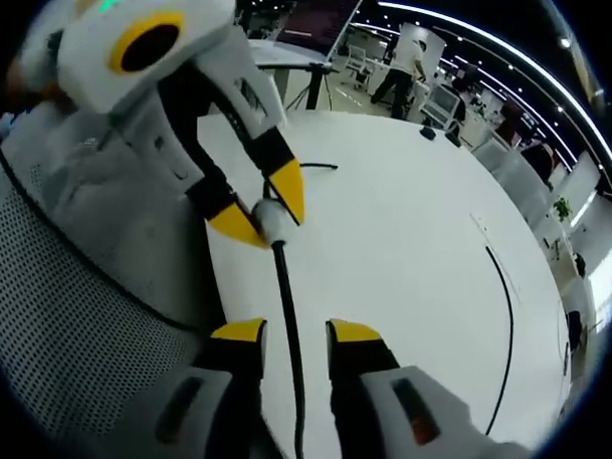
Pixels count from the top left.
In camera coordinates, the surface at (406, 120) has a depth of 304.0 centimeters.
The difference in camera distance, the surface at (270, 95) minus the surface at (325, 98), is -266.1 centimeters.
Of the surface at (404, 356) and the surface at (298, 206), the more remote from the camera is the surface at (404, 356).
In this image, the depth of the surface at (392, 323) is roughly 22.7 centimeters.
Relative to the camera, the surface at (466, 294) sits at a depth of 27.4 centimeters.
